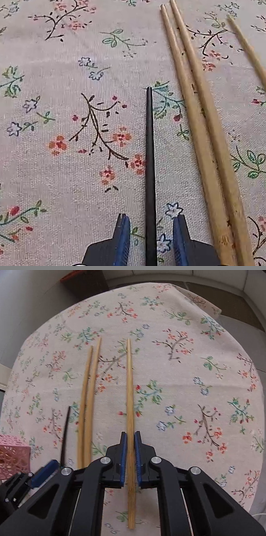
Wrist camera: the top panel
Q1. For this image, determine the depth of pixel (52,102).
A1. Around 0.154 metres.

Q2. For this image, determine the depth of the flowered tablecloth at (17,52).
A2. Around 0.173 metres.

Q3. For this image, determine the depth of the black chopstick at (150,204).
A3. Around 0.130 metres.

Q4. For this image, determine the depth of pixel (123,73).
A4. Around 0.171 metres.

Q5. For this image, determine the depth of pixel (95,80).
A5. Around 0.166 metres.

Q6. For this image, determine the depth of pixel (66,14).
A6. Around 0.196 metres.

